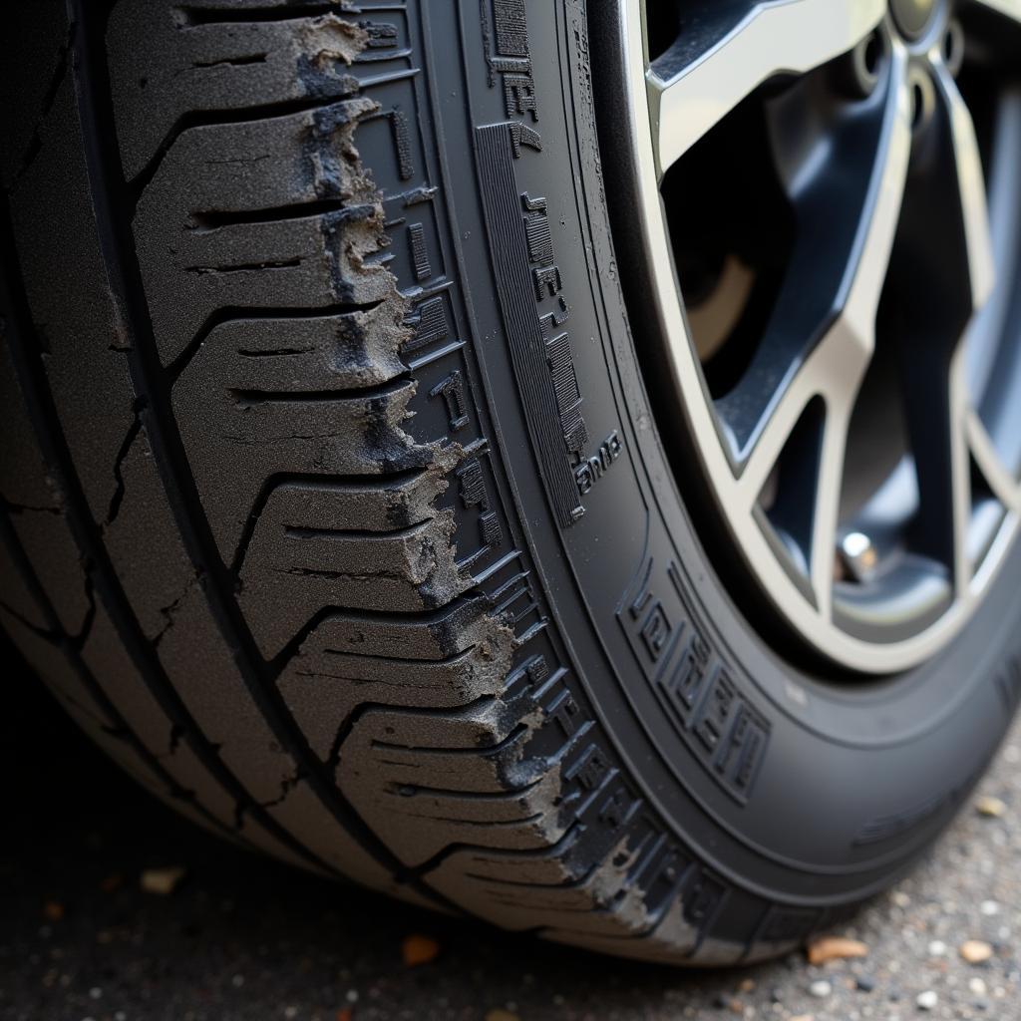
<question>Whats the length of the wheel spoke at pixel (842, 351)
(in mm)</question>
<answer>188 millimetres</answer>
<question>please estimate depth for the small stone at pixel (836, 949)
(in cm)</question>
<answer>63.2 centimetres</answer>
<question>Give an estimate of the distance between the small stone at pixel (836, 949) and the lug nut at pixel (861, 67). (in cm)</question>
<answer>30.9 centimetres</answer>
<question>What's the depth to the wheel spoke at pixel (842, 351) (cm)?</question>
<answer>60.3 centimetres</answer>
